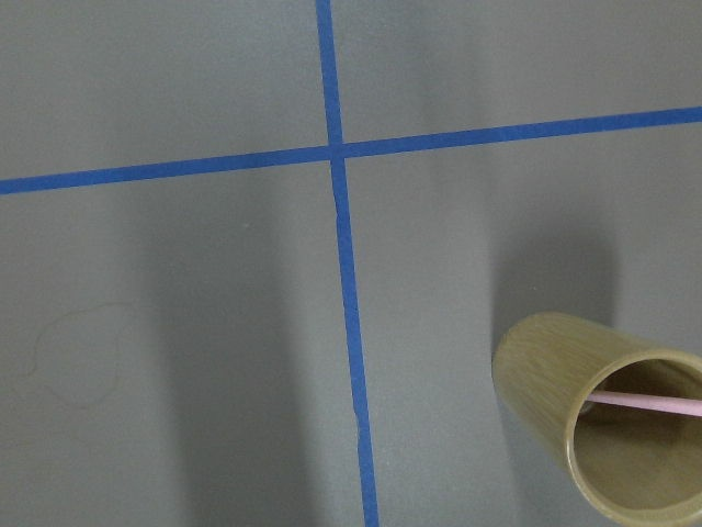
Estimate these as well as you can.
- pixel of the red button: not in the image
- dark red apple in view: 0
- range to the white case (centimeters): white case not visible
